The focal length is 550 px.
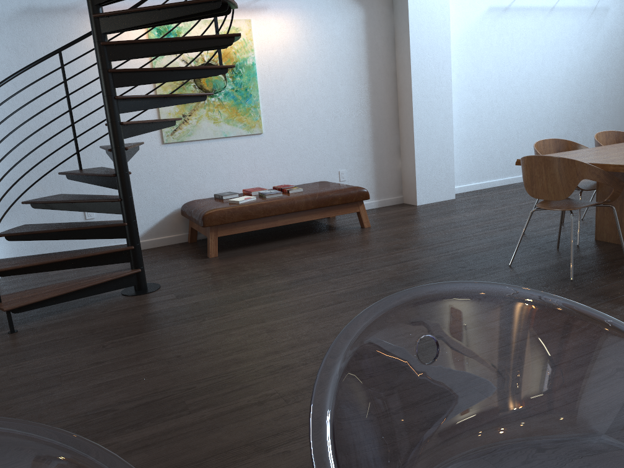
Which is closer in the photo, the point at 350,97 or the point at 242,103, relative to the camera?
the point at 242,103

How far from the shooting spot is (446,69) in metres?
6.68

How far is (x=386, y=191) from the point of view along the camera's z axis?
695cm

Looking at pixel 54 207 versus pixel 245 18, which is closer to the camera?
pixel 54 207

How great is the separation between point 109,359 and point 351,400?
279 cm

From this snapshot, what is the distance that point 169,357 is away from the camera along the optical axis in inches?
120

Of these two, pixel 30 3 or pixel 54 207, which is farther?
pixel 30 3

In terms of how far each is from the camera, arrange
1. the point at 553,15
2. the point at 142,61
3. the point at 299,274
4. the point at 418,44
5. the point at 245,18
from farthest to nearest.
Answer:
1. the point at 553,15
2. the point at 418,44
3. the point at 245,18
4. the point at 142,61
5. the point at 299,274

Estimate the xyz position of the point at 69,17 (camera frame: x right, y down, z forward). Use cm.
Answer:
(-225, -201, 511)

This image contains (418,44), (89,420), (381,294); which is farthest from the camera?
(418,44)

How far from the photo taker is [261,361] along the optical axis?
2895 mm

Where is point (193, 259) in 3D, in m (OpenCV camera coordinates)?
(-1.11, 0.24, 5.14)

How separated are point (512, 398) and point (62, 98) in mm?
4833

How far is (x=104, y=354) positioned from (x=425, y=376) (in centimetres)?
283

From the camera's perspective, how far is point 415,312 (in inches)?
28.6

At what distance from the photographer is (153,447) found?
2.21 metres

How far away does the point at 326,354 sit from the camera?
0.62 metres

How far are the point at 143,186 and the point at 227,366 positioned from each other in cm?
329

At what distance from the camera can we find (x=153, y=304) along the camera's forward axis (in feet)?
13.0

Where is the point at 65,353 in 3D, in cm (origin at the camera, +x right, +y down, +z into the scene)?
(-145, 70, 323)

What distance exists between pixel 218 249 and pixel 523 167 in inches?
116

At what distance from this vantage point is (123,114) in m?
5.45

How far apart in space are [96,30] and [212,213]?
183cm
